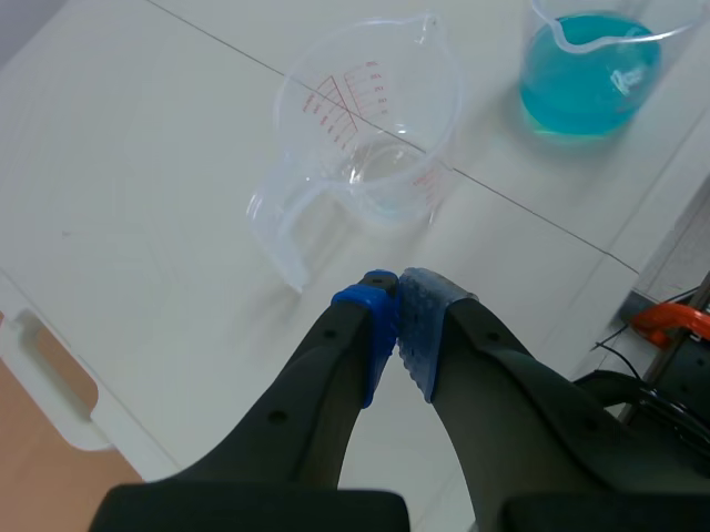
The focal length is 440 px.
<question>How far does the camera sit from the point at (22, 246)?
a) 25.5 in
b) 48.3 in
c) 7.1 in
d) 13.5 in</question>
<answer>d)</answer>
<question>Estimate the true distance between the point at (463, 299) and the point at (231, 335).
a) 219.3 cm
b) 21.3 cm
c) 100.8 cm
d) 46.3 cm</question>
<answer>b)</answer>
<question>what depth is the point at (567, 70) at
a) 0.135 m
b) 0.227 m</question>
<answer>b)</answer>
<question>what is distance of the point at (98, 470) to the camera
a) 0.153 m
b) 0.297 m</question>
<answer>b)</answer>
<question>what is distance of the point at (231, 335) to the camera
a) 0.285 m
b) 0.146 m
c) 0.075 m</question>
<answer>a)</answer>
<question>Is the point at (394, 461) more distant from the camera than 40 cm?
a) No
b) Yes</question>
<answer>a)</answer>
